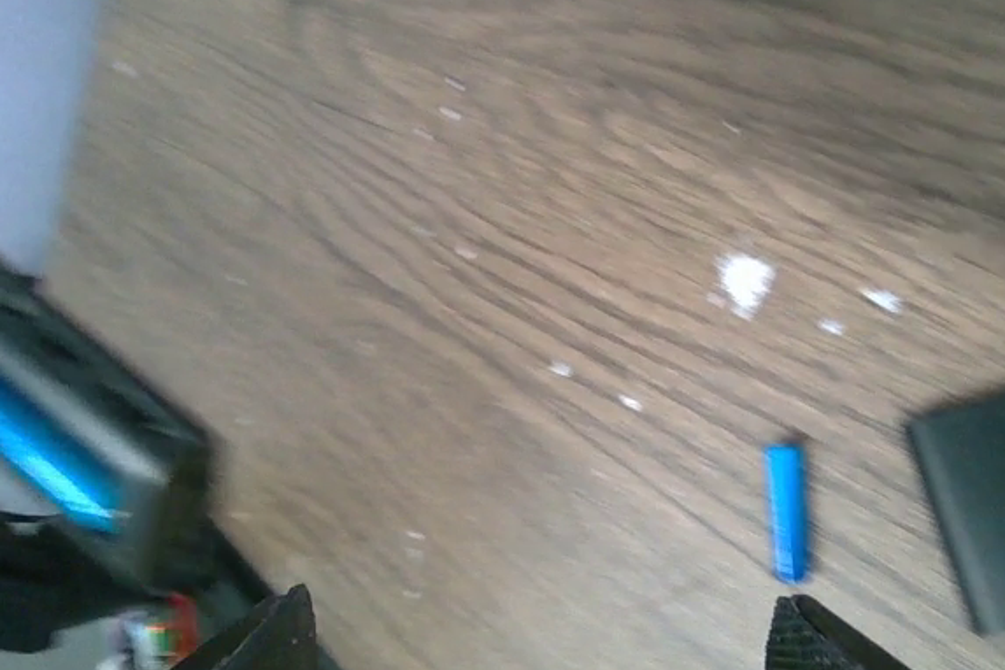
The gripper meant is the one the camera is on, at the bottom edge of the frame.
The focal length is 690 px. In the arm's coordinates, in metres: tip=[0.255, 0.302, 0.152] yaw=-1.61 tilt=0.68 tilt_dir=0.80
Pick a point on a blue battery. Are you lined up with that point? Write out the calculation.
Blue battery: at (781, 456)
Where the gripper would land, going straight down: (796, 502)
Error right in the image ≈ -0.006 m
Error up in the image ≈ 0.014 m
Image right, in the arm's axes = (cos(yaw), sin(yaw)) = (cos(-1.61), sin(-1.61)) = (-0.039, -0.999)
Image up, in the arm's axes = (-sin(yaw), cos(yaw)) = (0.999, -0.039)
Move = error right * image right + error up * image up = -0.006 * (-0.039, -0.999) + 0.014 * (0.999, -0.039) = (0.014, 0.005) m
New position = tip + move = (0.255, 0.302) + (0.014, 0.005) = (0.269, 0.307) m
Distance to move = sqrt(0.014^2 + 0.005^2) = 0.015 m
Lined up (within 0.02 m)? 0.015 < 0.02, so yes
